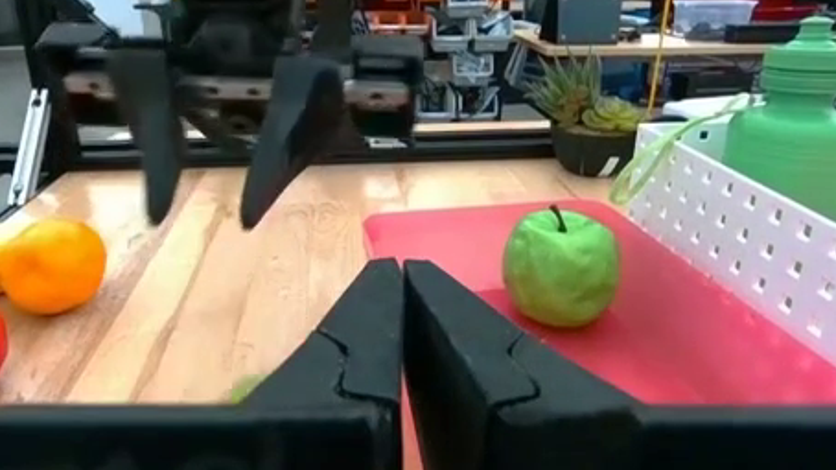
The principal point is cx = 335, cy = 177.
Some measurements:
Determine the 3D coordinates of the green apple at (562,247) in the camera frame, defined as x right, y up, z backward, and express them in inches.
[5.6, -1.9, -15.1]

